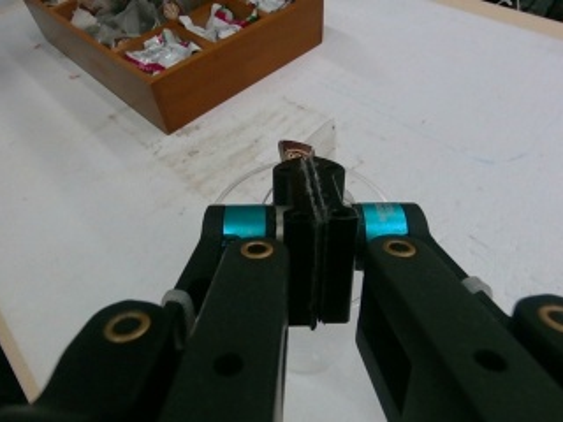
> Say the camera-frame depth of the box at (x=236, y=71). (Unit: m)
0.331
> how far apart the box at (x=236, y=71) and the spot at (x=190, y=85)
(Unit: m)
0.047
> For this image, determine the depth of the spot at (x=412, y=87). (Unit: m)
0.341
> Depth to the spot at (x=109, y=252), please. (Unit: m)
0.251
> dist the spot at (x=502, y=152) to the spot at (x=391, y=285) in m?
0.268
